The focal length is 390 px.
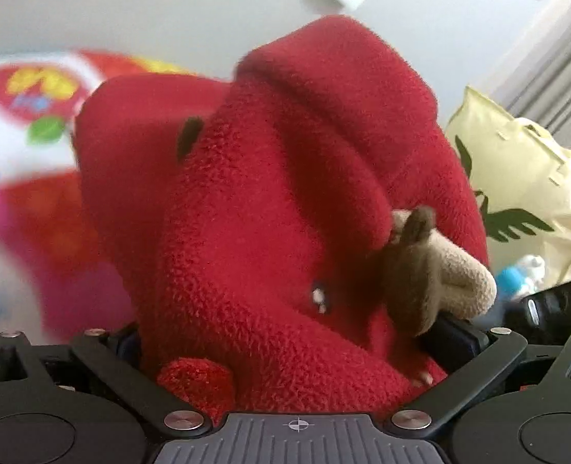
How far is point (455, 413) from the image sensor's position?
0.202ft

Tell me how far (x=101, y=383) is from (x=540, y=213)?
0.800 metres

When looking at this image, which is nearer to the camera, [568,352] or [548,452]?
[548,452]

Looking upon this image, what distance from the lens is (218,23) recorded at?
72.8cm

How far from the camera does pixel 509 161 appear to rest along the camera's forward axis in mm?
729

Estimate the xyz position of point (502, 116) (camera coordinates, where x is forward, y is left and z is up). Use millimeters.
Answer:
(780, -517, 272)

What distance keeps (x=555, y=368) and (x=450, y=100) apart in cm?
164.6

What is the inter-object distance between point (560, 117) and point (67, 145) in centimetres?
280.4

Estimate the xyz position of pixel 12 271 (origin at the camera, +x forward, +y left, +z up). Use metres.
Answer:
(0.202, 0.178, -0.028)

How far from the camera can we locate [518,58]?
1474 millimetres

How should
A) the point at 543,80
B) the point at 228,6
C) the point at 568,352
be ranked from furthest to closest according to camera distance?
the point at 543,80, the point at 228,6, the point at 568,352

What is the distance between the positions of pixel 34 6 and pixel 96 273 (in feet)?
1.850

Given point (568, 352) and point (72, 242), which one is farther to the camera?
point (72, 242)

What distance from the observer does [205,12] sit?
68.9cm

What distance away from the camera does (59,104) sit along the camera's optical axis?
0.343 meters

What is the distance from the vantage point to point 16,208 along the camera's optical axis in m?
0.234

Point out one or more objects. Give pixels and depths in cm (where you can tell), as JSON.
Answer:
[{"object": "pale yellow bag", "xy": [539, 194], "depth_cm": 66.0}, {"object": "red fleece garment", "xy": [275, 194]}]

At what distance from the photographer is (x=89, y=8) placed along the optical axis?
54.4 cm
